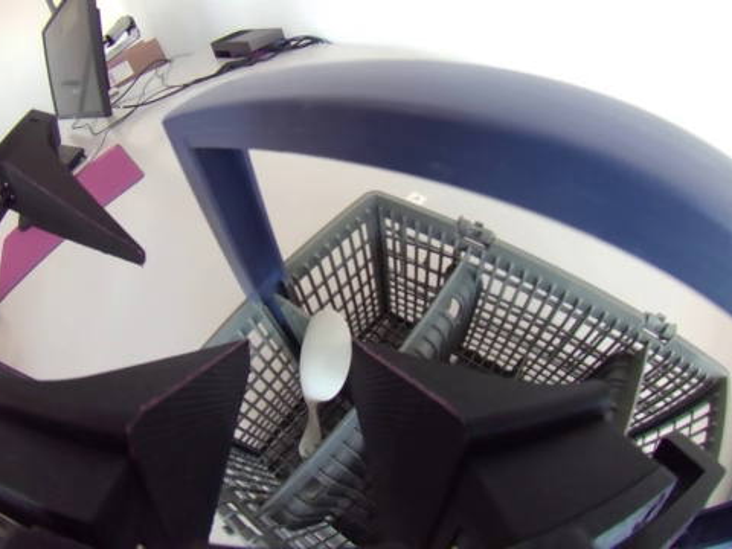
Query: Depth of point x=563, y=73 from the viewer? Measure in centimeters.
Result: Maybe 44.3 centimeters.
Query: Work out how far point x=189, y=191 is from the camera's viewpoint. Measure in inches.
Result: About 15.8 inches from the camera.
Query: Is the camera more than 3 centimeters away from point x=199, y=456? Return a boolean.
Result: True
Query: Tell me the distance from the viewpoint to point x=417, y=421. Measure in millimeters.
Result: Point x=417, y=421 sits about 77 millimeters away.
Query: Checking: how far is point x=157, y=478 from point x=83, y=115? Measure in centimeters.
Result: Looks like 100.3 centimeters.
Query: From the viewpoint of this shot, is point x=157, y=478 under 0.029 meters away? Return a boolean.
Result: False
